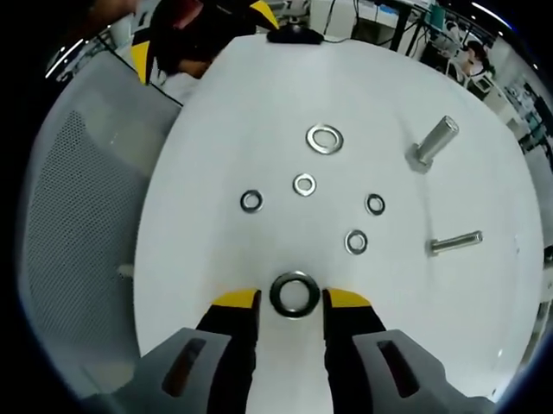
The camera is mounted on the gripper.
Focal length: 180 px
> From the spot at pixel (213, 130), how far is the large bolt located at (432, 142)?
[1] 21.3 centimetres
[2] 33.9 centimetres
[1]
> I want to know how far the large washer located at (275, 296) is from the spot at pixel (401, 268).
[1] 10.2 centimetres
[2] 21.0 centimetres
[1]
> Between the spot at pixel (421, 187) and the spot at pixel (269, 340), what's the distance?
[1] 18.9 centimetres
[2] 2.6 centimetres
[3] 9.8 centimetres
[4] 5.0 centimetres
[1]
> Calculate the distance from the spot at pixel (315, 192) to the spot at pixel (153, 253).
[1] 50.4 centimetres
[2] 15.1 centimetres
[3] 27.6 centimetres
[2]
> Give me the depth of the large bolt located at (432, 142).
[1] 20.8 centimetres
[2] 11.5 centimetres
[2]
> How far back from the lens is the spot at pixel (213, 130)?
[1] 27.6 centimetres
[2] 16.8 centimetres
[2]
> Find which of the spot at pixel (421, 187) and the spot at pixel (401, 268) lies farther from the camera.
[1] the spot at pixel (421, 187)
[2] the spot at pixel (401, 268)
[1]
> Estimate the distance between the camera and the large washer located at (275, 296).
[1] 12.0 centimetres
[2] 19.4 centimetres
[1]
